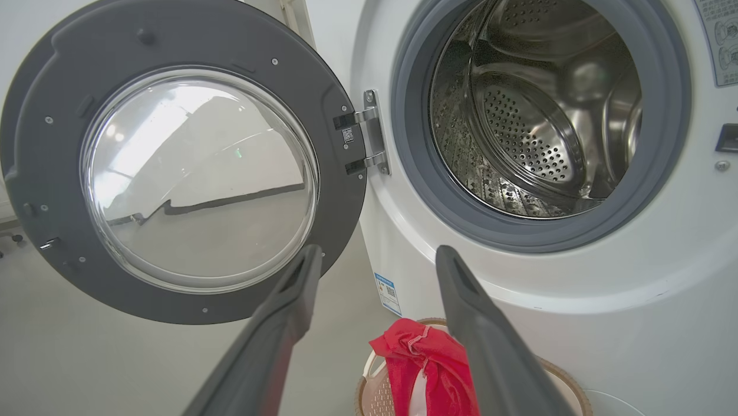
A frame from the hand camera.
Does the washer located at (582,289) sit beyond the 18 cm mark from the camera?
yes
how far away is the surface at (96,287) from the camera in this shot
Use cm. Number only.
34.2
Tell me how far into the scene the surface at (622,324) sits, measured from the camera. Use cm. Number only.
28.9
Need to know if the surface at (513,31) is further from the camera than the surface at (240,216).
yes
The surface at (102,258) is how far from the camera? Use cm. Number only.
33.8
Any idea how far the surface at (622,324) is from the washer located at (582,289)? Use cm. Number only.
4.8
